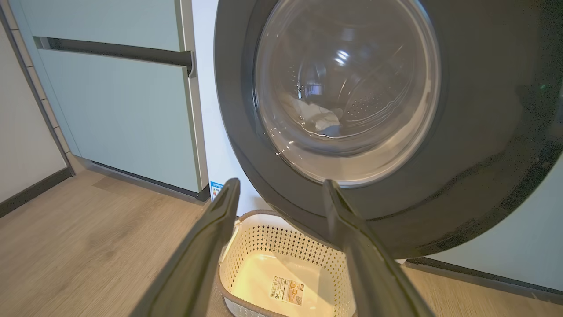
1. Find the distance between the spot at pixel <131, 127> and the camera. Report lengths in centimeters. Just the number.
62.9
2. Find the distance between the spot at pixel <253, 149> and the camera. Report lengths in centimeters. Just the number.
49.3
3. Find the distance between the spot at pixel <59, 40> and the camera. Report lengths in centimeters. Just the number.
55.3
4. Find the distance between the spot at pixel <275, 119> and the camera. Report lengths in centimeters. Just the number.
48.3
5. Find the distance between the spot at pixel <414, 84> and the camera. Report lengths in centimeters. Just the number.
35.3
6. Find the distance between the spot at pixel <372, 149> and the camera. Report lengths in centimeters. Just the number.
44.2
